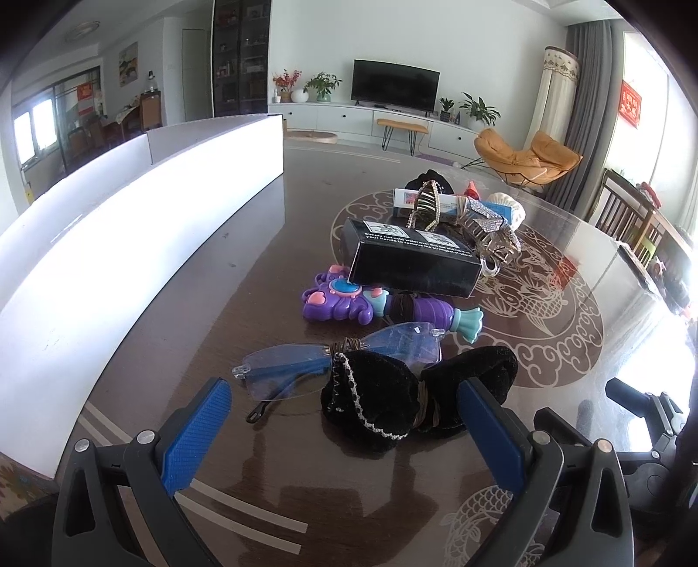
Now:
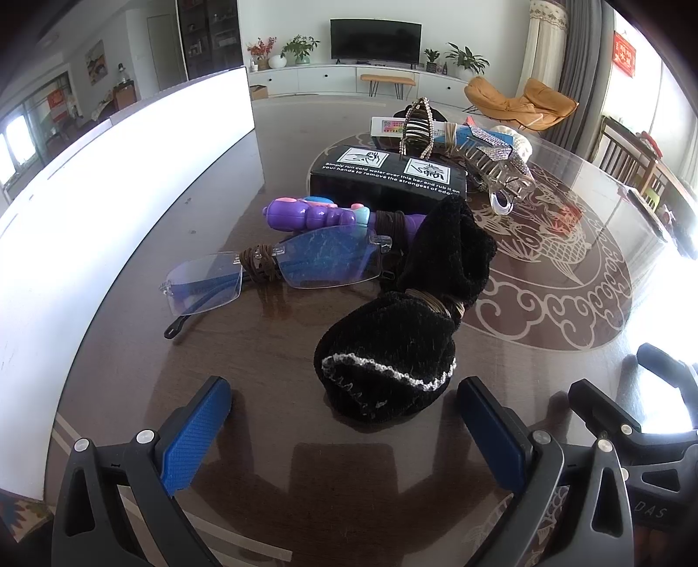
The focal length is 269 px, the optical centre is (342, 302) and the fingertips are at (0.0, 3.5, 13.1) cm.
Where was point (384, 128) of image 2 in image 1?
[406, 200]
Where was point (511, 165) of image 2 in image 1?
[501, 235]
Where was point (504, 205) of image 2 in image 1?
[492, 268]
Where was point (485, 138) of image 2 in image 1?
[481, 212]
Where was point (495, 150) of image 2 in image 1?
[488, 222]
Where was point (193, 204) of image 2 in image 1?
[228, 242]
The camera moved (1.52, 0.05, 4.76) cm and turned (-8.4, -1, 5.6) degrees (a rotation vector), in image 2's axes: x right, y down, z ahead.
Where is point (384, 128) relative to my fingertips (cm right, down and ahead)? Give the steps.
Same point in image 1: (406, 200)
Lens distortion: too large to triangulate
Depth by eye ≈ 21.8 cm
Right of the camera ≈ 4.0 cm
Down from the camera ≈ -16.8 cm
Offset = (right, down, depth) − fingertips = (4.0, -16.8, 21.8) − (0.0, 3.5, 13.1) = (4.0, -20.3, 8.7) cm
Would closing now pinch that exact spot? no
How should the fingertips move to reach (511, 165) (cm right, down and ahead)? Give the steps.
Same point in image 1: (501, 235)
Lens distortion: too large to triangulate
Depth by eye ≈ 18.0 cm
Right of the camera ≈ 15.0 cm
Down from the camera ≈ -12.1 cm
Offset = (right, down, depth) − fingertips = (15.0, -12.1, 18.0) − (0.0, 3.5, 13.1) = (15.0, -15.6, 4.9) cm
Would closing now pinch that exact spot? no
